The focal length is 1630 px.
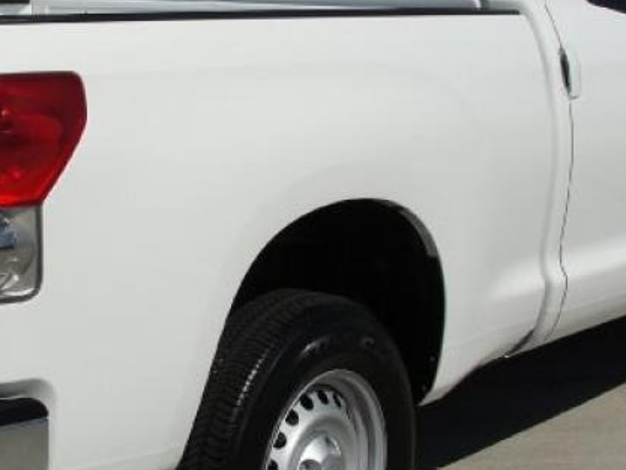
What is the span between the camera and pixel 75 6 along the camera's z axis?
17.9 ft

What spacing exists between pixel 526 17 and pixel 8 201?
2078 millimetres

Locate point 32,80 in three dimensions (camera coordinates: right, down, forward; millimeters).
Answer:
(-546, -301, 3140)

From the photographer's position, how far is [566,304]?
4.91 meters

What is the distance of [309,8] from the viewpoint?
182 inches

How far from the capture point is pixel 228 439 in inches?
143

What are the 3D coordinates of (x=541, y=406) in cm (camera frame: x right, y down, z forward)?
(86, 65, 634)

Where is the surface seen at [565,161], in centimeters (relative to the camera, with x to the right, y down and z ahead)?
(72, -21, 476)

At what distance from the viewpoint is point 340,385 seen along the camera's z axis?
4058mm

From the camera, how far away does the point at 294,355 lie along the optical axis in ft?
12.4

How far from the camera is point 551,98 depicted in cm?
469

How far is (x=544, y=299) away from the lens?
4799 millimetres

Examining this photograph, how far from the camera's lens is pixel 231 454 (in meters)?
3.63

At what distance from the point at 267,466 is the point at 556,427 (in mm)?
2403

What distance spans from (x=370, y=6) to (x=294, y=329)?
61.6 inches
